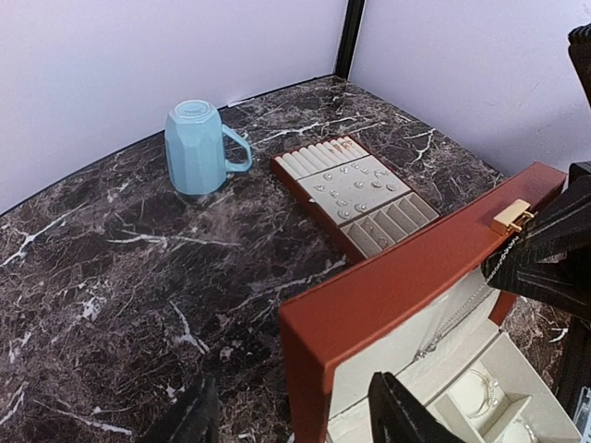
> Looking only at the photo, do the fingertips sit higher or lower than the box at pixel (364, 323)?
In the photo, the fingertips appear lower than the box at pixel (364, 323).
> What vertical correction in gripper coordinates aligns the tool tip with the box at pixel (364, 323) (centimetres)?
It's 2.1 cm up in the gripper's frame.
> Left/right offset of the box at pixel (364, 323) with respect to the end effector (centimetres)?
Should be 2.1 cm to the right.
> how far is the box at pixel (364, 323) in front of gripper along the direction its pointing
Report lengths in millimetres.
The box at pixel (364, 323) is 10 mm ahead.
